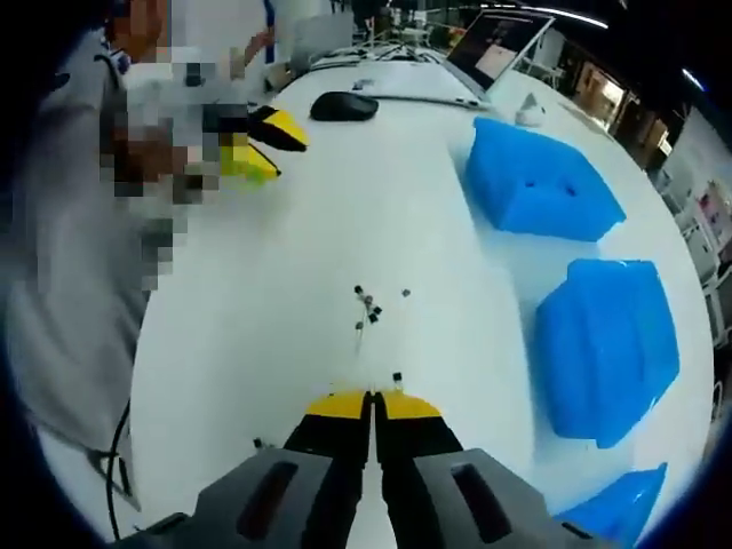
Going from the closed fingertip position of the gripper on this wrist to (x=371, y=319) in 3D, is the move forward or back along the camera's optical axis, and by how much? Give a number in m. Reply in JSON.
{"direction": "forward", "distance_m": 0.024}

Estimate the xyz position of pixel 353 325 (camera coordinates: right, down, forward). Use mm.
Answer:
(-12, 31, 151)

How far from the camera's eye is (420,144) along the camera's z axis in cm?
25.0

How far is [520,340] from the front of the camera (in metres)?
0.143

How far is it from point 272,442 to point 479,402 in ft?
0.430

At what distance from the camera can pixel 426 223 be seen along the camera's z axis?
0.191 metres

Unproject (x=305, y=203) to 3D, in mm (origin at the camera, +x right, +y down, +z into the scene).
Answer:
(-59, -66, 203)

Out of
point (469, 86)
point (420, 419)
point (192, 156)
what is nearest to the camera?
point (420, 419)

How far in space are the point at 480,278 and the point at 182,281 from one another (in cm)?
25.0

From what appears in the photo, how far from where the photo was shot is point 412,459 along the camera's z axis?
0.054 metres

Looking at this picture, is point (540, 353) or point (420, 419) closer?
point (420, 419)

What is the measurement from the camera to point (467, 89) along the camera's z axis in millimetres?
346

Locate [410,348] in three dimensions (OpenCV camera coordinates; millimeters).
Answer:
(23, 45, 144)

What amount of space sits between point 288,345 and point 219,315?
64 mm

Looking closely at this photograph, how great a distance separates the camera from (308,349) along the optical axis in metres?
0.144

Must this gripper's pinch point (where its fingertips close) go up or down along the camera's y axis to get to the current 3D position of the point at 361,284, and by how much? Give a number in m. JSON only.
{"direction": "up", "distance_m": 0.050}

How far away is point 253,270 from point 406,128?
253mm

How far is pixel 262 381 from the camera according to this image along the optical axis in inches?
5.22

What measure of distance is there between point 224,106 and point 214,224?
0.378 feet

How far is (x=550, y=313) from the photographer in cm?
13.3

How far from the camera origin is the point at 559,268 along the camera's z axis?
170mm

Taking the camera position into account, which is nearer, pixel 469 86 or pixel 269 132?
pixel 269 132

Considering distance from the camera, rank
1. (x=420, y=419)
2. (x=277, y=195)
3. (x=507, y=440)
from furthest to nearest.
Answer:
(x=277, y=195)
(x=507, y=440)
(x=420, y=419)

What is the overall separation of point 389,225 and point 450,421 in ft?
0.488

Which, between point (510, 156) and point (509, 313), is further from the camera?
point (510, 156)

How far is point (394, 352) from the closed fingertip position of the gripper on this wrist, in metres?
0.017

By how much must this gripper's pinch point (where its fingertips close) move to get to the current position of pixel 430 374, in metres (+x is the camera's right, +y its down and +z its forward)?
(0.024, 0.005, 0.008)
